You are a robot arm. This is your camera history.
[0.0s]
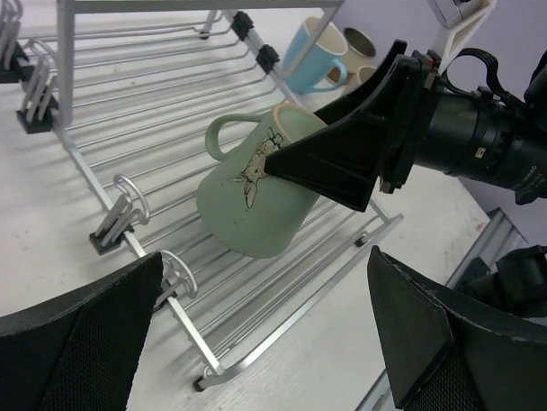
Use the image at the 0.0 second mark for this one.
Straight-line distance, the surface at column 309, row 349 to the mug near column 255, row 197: 0.225 meters.
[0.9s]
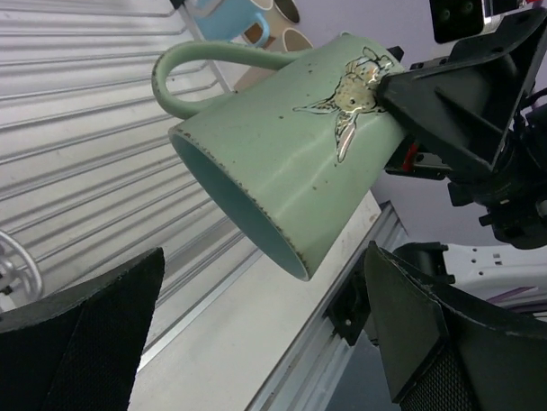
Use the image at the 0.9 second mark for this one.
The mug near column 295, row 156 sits 0.151 meters from the camera.
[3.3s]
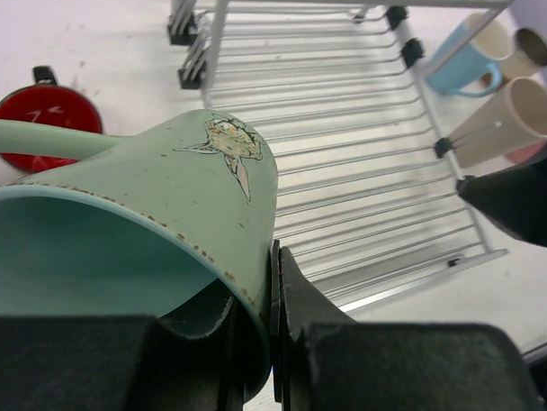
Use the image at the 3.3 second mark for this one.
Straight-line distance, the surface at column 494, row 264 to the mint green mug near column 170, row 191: 0.549 meters.
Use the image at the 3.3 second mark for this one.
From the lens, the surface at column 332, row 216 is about 0.456 meters away.
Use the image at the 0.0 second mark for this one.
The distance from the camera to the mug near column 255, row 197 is 0.280 meters.
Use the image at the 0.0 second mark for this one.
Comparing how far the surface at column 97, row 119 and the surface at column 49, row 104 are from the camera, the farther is the surface at column 97, row 119.
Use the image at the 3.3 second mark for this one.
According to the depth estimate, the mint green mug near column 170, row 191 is 0.098 meters from the camera.
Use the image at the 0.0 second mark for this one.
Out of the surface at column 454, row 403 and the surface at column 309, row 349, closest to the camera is the surface at column 454, row 403.
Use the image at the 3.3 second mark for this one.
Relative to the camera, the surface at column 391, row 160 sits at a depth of 0.508 meters.
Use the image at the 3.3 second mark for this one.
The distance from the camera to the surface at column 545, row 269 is 0.529 meters.
